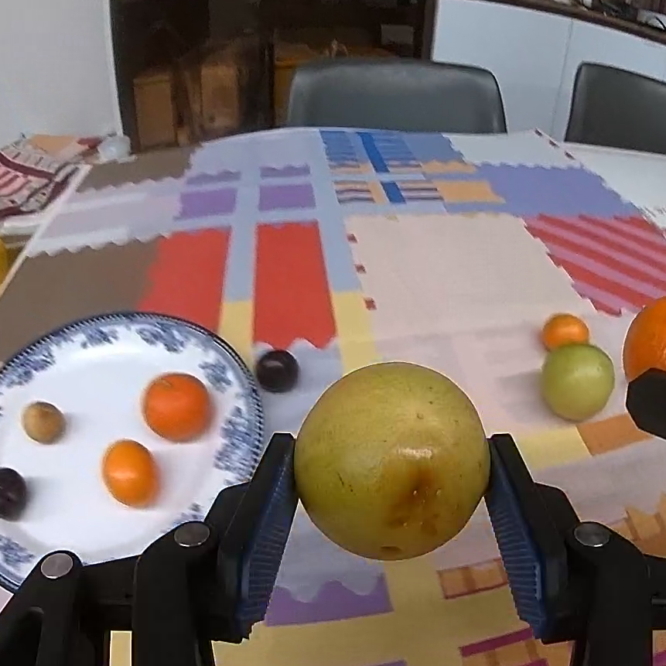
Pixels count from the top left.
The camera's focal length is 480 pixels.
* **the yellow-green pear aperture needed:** 0.045 m
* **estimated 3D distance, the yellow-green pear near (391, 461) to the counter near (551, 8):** 1.334 m
